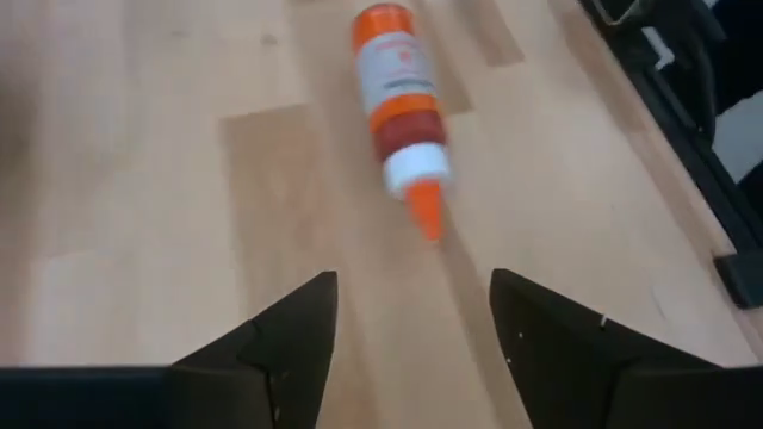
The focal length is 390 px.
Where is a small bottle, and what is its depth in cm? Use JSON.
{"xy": [390, 60], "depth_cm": 18.2}
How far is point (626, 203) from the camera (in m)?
0.196
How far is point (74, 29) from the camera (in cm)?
22.4
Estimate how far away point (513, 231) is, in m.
0.188
